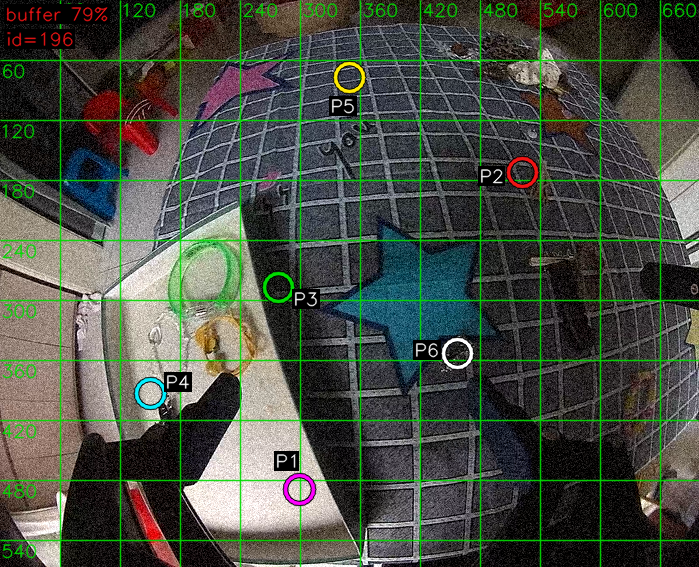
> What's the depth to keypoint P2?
around 20.4 cm
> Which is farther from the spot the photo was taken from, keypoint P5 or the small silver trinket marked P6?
keypoint P5
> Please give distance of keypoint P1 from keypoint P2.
around 34.3 cm
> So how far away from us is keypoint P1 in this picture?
around 16.7 cm
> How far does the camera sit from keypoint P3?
around 20.7 cm
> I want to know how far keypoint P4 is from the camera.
around 20.0 cm
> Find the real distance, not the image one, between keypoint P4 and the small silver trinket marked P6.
around 28.3 cm
